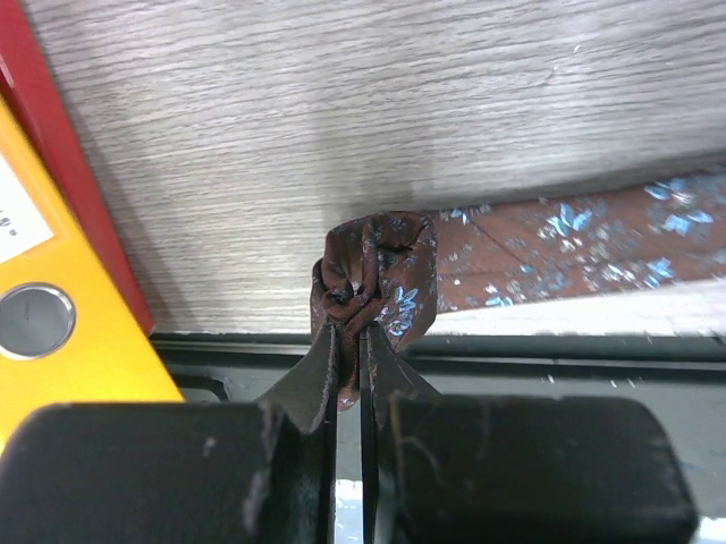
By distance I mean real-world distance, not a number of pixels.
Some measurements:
Calculate the distance from the spot at (180, 142) to the spot at (347, 94). Round it. Write numbers in words. -> eight centimetres
For this image, determine the depth of the spot at (180, 142). Round it. Write numbers in words. -> nineteen centimetres
Does the gap between the lens and the spot at (596, 520) exceed 1 centimetre? -> yes
depth from camera for the spot at (242, 189)
Round it. Write numbers in words. -> twenty centimetres
Estimate depth: the spot at (19, 262). Round it. Write numbers in words. -> sixteen centimetres
distance camera the spot at (469, 235)
Round it. Write numbers in words. -> eighteen centimetres
The spot at (521, 160) — depth? Round it. Write numbers in words. -> seventeen centimetres
